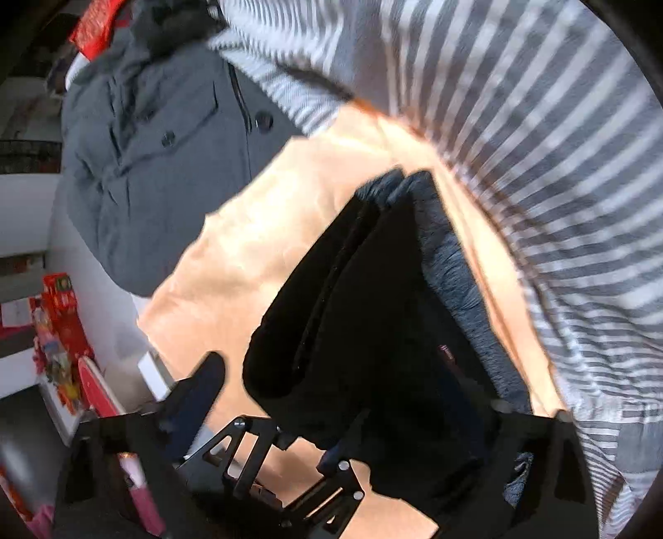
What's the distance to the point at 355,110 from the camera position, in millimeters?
199 millimeters

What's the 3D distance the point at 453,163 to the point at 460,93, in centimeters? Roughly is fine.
8 centimeters

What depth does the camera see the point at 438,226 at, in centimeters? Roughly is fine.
19 centimeters

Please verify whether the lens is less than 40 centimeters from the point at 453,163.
yep

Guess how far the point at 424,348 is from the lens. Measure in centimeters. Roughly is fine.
20 centimeters

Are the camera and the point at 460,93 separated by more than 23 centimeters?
nope

